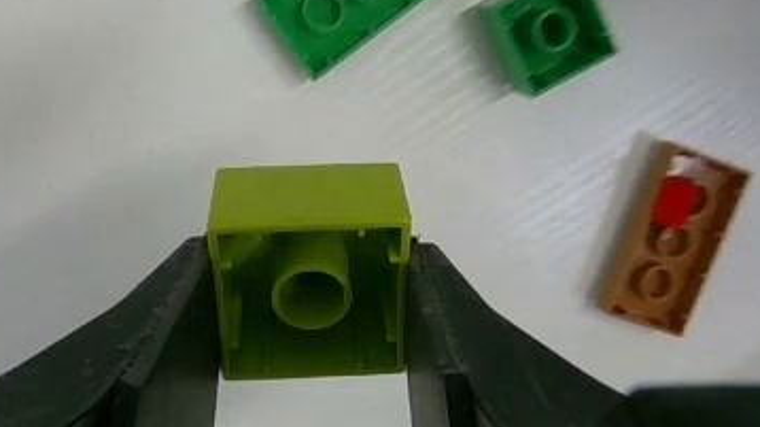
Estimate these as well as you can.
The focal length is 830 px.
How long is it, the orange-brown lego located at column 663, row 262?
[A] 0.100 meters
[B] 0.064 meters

[B] 0.064 meters

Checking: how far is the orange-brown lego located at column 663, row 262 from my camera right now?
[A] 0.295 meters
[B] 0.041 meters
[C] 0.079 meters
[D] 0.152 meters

[A] 0.295 meters

